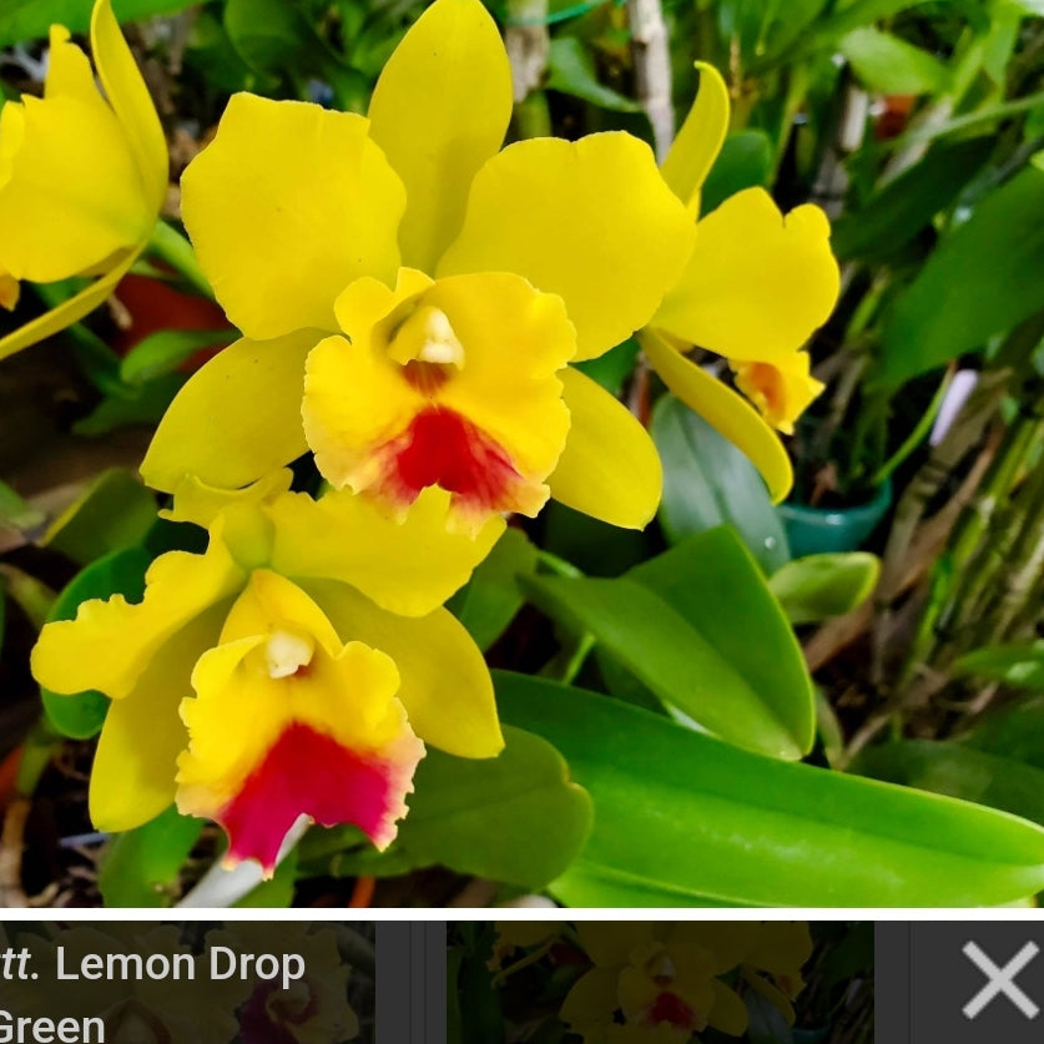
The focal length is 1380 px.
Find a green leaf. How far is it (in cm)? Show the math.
Location: (701, 641)
Endpoints: (530, 578), (813, 716)
Size in the image = sqrt((813 - 530)^2 + (716 - 578)^2) = 315 px
Physical size: about 5.5 cm
Depth = focal length * physical size / size in the image = 1380 * 5.5 / 315 = 24.1 cm
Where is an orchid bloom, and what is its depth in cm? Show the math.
Location: (425, 291)
Endpoints: (211, 280), (657, 306)
Size in the image = sqrt((657 - 211)^2 + (306 - 280)^2) = 447 px
Physical size: about 6.0 cm
Depth = focal length * physical size / size in the image = 1380 * 6.0 / 447 = 18.5 cm
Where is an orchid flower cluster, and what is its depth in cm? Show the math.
Location: (379, 389)
Endpoints: (91, 808), (706, 69)
Size in the image = sqrt((706 - 91)^2 + (808 - 69)^2) = 961 px
Physical size: about 13.6 cm
Depth = focal length * physical size / size in the image = 1380 * 13.6 / 961 = 19.5 cm
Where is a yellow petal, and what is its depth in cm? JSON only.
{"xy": [443, 117], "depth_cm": 18.9}
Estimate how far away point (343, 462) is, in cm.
17.8
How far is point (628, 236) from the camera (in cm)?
18.4
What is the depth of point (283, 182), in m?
0.176
